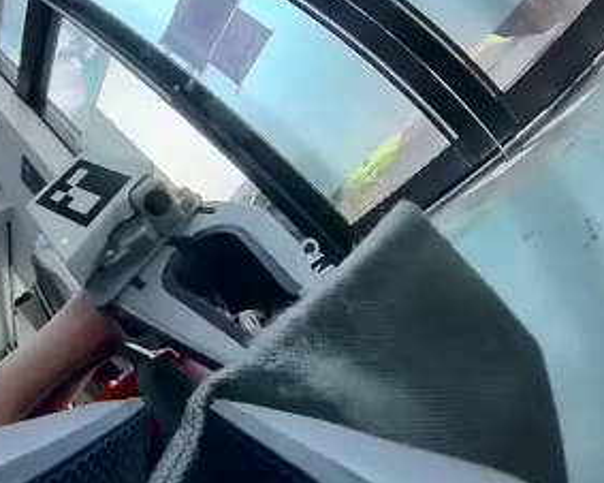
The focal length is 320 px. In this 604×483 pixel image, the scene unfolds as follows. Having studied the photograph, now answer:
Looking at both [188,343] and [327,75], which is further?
[327,75]

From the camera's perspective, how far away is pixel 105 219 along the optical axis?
0.167 metres

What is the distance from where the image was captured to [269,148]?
1.606 m

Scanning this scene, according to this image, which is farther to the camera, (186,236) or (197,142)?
(197,142)

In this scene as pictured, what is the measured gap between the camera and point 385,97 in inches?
52.05

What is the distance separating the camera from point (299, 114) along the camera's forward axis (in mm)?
1479

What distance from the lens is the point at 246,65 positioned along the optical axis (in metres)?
1.417

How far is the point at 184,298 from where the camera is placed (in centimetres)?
17.2

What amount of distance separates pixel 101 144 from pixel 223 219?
7.444 ft

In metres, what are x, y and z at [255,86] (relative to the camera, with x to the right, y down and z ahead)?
(-0.186, -0.740, 1.464)

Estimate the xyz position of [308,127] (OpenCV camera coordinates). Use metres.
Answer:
(0.048, -0.525, 1.501)

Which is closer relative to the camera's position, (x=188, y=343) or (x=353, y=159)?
(x=188, y=343)

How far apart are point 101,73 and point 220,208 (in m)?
2.106

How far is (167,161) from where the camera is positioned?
1.829 metres

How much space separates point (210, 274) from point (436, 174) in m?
1.368

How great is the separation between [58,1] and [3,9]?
33.93 inches

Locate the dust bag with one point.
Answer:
(427, 345)

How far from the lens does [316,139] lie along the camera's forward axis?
1.520 m
